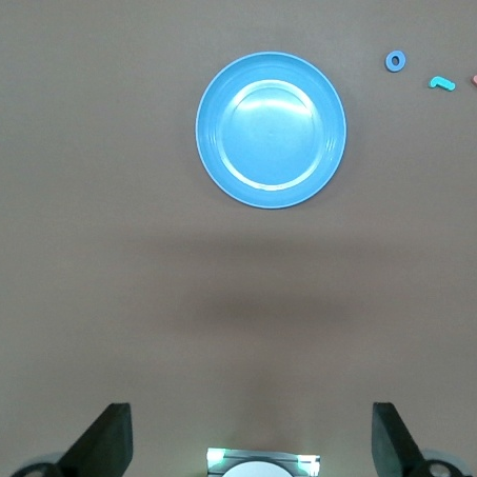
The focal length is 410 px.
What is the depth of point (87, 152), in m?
0.57
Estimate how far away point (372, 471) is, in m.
0.71
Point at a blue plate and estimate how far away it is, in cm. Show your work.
Position in the image: (270, 118)
Opposite edges: (271, 53), (271, 207)
Size in pixels = 207 - 53 = 154 px
True size: about 19.7 cm
Distance = focal length * true size / size in pixels = 410 * 19.7 / 154 = 52.4 cm
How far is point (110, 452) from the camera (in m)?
0.13
